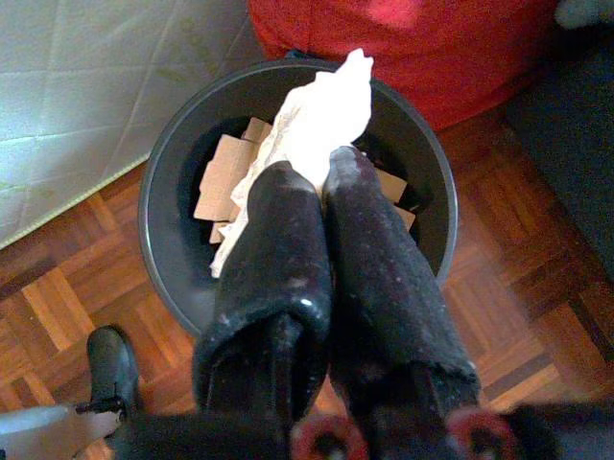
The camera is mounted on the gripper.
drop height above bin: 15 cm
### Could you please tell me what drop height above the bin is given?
The given drop height above the bin is 15 cm.

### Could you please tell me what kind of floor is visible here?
A wooden parquet floor.

### I'm trying to figure out if the spot at column 164, row 345 or the crumpled white paper at column 321, row 119 is closer to the camera. Which? Reply in plain English.
It's the crumpled white paper at column 321, row 119.

### From where this photo was taken, how far away is the spot at column 190, row 218? No need to be exact. Reply in plain English.
42 centimeters or so.

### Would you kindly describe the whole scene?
Two dark gripper fingers reach down over a round, dark container holding crumpled white material and pieces of brown cardboard-like material. The container stands on a wooden floor, with a pale quilted surface at the upper left and something bright red at the top. Other dark objects can be seen near the edges of the view.

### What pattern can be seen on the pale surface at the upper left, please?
It has a quilted pattern of stitched lines.

